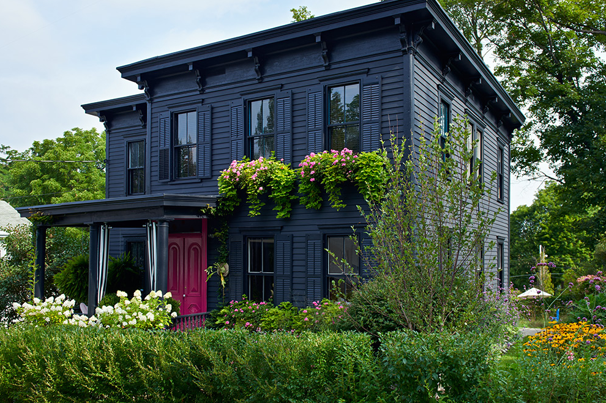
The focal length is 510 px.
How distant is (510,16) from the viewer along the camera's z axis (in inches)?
1001

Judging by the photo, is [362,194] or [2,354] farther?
[362,194]

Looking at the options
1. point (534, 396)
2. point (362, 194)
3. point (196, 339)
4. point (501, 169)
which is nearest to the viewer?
point (534, 396)

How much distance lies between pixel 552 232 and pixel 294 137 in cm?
2986

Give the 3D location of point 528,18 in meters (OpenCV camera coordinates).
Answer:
(10.69, -8.66, 24.41)

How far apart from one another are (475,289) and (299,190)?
5.30 m

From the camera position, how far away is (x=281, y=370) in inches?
206

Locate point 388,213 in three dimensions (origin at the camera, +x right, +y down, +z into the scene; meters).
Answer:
(1.12, 0.16, 6.70)

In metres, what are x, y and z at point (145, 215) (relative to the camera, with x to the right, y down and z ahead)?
(-3.28, 0.30, 10.74)

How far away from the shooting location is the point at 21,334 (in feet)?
21.6

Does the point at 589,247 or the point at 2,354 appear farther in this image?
the point at 589,247

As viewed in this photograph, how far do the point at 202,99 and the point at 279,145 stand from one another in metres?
2.66

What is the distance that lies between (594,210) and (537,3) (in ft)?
54.8

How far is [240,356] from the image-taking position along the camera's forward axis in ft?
18.0

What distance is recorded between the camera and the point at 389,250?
6.35 m

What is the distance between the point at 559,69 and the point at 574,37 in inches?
83.0

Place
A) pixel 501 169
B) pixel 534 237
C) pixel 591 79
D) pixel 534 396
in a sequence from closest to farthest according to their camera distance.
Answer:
pixel 534 396, pixel 501 169, pixel 591 79, pixel 534 237

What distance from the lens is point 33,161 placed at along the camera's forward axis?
3270 centimetres

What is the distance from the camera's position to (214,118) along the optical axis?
12.5 m

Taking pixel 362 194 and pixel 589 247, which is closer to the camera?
pixel 362 194

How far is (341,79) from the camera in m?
10.7

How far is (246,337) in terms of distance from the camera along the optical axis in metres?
5.71

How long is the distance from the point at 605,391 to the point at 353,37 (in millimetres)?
7991
